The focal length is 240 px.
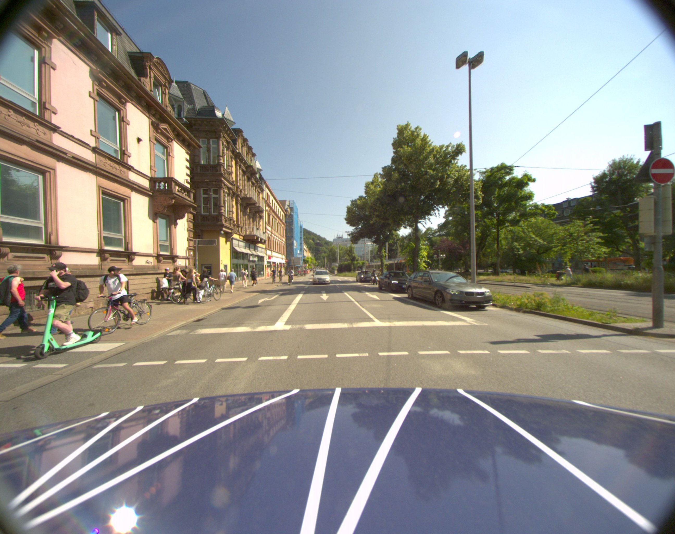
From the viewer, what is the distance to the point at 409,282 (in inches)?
488

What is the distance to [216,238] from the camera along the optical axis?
20.4 metres

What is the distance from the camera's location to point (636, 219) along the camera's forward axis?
5533mm

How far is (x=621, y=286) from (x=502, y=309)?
13.2 meters

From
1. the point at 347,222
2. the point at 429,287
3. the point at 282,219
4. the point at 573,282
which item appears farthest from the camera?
the point at 282,219

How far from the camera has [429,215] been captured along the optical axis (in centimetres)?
2182

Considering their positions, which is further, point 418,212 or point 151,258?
point 418,212

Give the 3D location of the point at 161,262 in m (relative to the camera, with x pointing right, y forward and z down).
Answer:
(-9.53, 12.71, -0.39)

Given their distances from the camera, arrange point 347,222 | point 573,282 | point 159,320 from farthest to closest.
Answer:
point 347,222
point 573,282
point 159,320

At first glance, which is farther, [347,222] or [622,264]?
[622,264]

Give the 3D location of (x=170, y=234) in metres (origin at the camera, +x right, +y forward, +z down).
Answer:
(-9.82, 13.84, -2.07)

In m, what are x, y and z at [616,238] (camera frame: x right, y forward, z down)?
(41.83, 35.65, -4.65)

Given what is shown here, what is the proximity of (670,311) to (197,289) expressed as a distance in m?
18.4

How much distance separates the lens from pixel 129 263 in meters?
10.7

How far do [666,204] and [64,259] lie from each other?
182 ft

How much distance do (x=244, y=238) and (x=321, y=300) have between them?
18.1m

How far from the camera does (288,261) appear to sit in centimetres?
6570

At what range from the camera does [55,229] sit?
779 centimetres

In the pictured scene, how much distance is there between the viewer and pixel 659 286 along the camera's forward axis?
13.5 m

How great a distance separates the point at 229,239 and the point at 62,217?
45.3 ft

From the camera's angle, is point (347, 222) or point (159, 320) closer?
point (159, 320)

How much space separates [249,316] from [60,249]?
259 inches

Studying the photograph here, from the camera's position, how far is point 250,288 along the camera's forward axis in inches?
816
